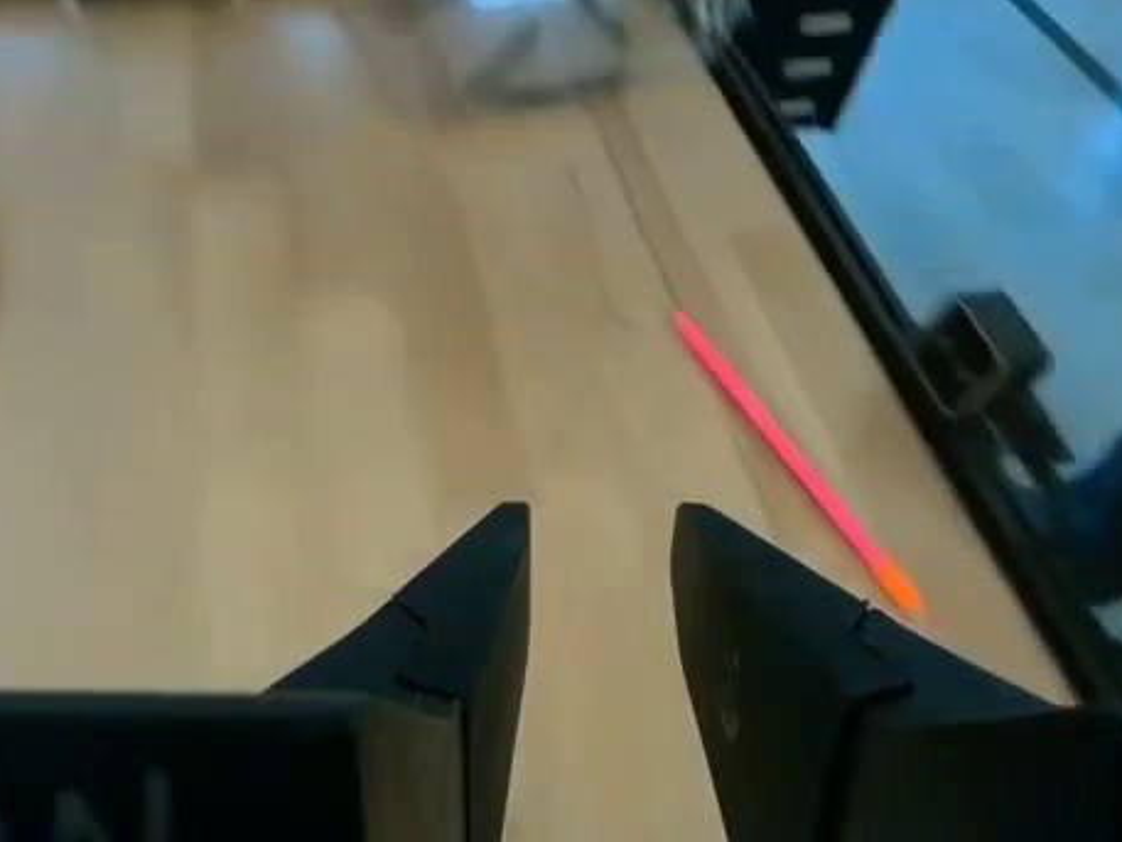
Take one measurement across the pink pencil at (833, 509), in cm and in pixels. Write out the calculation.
Physical span ≈ 17.9 cm
Edges: (673, 318), (922, 616)
Span in the image = √((922 − 673)² + (616 − 318)²) = 388 px
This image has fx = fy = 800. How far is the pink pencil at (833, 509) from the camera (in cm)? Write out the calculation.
Depth = focal length × physical span / span in the image = 800 × 17.9 / 388 = 36.9 cm
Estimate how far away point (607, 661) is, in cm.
31.4
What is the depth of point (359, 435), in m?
0.362
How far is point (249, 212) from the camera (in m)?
0.434
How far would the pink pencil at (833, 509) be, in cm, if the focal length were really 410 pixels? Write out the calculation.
Depth = focal length × physical span / span in the image = 410 × 17.9 / 388 = 18.9 cm
